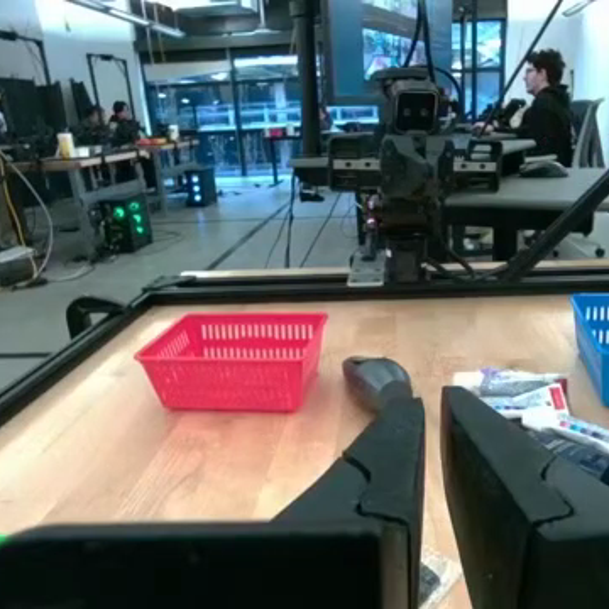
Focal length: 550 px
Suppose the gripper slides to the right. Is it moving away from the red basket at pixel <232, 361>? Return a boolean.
True

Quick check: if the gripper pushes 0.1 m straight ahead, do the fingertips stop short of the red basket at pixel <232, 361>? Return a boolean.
True

